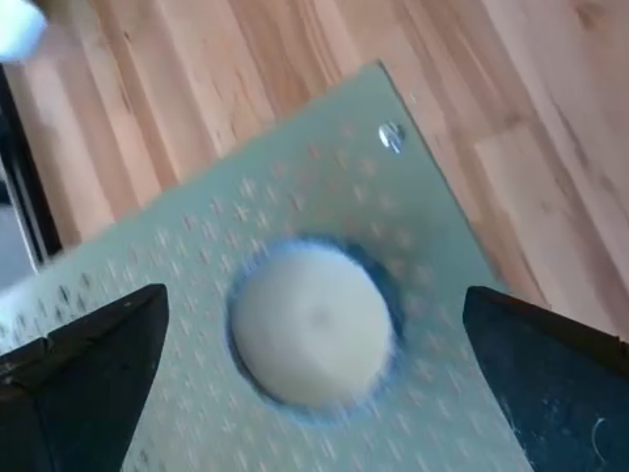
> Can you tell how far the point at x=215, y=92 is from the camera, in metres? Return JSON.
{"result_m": 0.349}
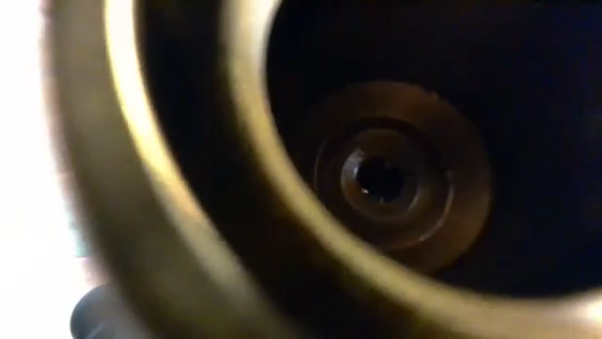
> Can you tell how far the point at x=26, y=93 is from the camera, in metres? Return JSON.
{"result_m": 0.255}
